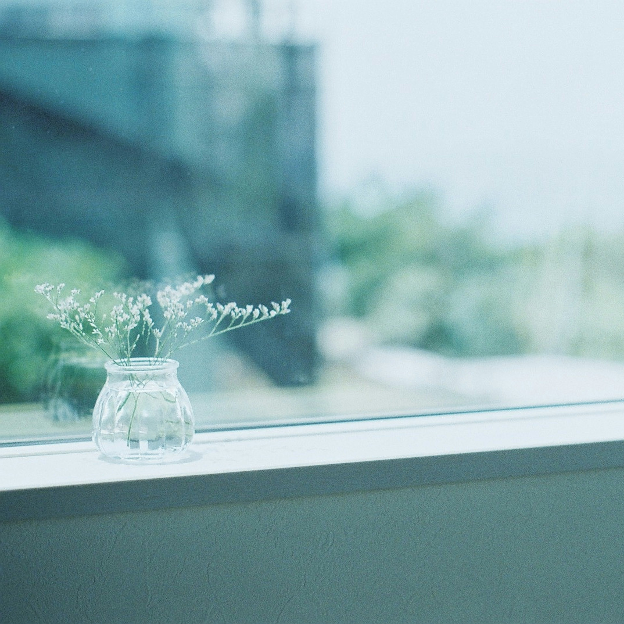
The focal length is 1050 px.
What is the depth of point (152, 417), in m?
0.746
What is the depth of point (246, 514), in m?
0.729
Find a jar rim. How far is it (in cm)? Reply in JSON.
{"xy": [141, 365], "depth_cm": 76.8}
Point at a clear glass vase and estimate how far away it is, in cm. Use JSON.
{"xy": [143, 412], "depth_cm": 74.5}
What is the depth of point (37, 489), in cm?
69.0
